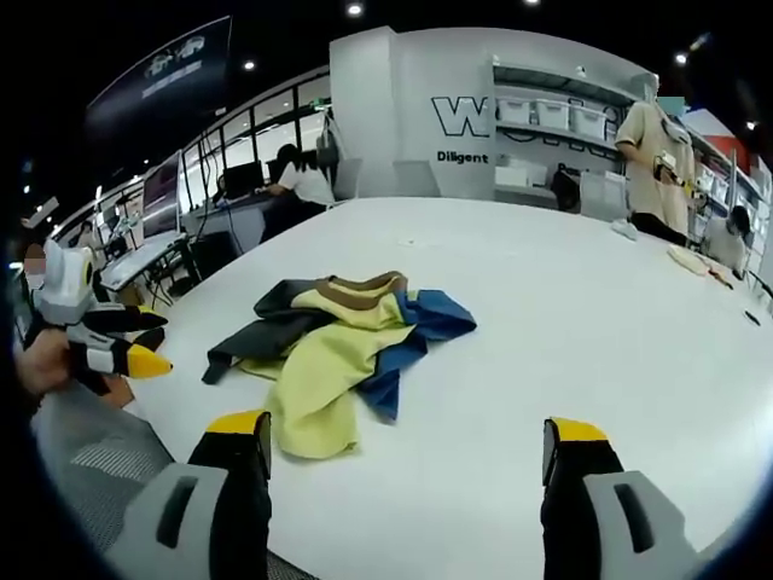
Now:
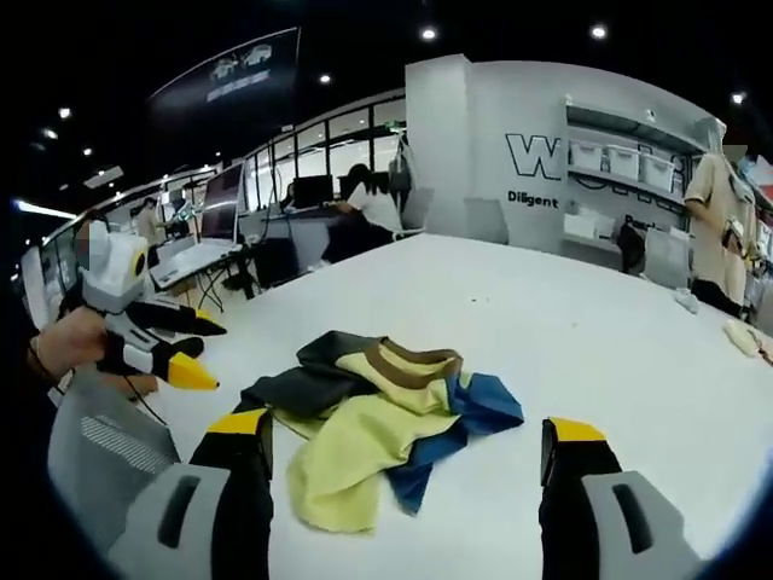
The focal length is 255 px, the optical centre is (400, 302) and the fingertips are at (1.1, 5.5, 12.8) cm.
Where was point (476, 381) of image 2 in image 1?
[423, 296]
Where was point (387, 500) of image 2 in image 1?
[363, 415]
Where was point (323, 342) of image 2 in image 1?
[276, 291]
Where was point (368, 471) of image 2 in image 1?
[340, 388]
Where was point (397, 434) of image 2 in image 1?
[359, 347]
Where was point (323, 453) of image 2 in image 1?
[293, 382]
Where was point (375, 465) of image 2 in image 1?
[344, 380]
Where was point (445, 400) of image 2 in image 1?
[397, 312]
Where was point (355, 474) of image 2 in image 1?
[328, 392]
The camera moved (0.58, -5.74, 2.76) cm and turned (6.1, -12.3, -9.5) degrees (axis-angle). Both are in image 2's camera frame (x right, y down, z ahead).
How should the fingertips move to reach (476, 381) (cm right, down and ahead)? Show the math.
In image 1: (423, 296)
Lens distortion: too large to triangulate
Depth: about 27.6 cm
Right of the camera: about 8.7 cm
Down from the camera: about 9.2 cm
Offset = (right, down, depth) - fingertips = (8.7, 9.2, 27.6) - (1.1, 5.5, 12.8) = (7.6, 3.7, 14.8) cm
If I closed now, would that point be between the fingertips? no
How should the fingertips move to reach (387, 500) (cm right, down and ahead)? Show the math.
In image 1: (363, 415)
Lens distortion: too large to triangulate
Depth: about 18.2 cm
Right of the camera: about -1.3 cm
Down from the camera: about 18.2 cm
Offset = (right, down, depth) - fingertips = (-1.3, 18.2, 18.2) - (1.1, 5.5, 12.8) = (-2.4, 12.7, 5.4) cm
If I closed now, would that point be between the fingertips? no
